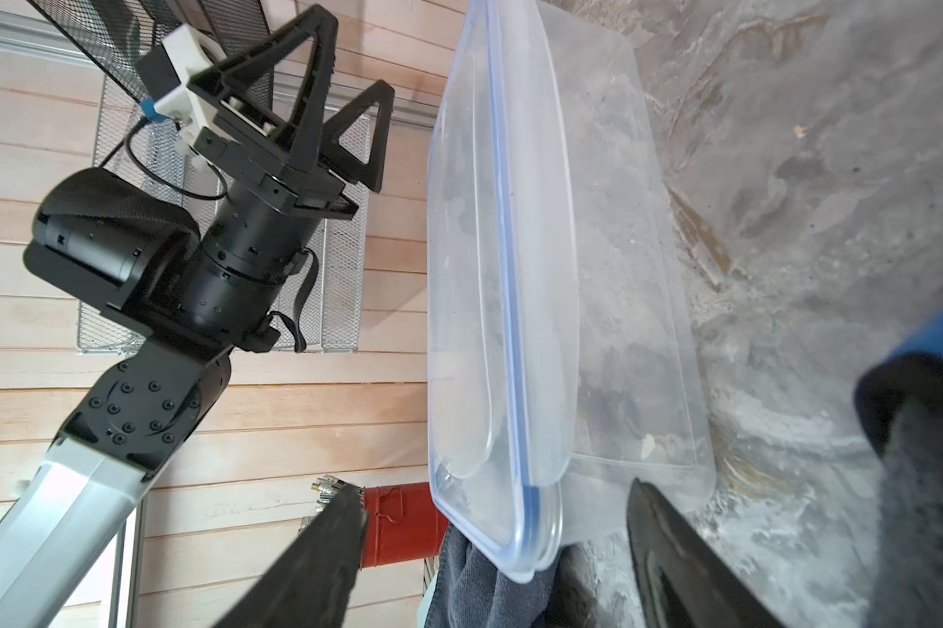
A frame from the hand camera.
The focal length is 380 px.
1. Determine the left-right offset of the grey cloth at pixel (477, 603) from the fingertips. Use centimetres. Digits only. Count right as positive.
-1.4
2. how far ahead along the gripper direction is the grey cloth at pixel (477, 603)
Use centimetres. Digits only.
6.7
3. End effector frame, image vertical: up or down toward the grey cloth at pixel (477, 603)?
down
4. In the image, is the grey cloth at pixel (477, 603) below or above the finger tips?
below
